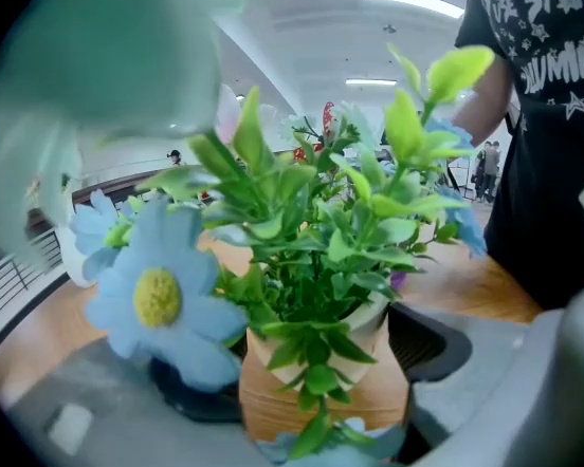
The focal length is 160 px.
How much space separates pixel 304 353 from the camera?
0.087m

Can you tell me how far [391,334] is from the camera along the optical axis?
0.092 m

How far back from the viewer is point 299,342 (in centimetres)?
8.8

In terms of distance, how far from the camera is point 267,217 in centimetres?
9.5

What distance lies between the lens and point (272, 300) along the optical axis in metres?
0.104

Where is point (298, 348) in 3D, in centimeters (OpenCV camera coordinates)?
(0.3, 7.1, 8.8)

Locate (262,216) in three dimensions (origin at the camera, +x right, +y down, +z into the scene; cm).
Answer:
(-1.7, -1.0, 9.5)

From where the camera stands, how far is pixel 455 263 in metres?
0.168

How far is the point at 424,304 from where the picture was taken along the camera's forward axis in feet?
0.433

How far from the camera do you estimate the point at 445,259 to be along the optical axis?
18.2 cm

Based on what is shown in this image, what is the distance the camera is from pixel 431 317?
66 mm
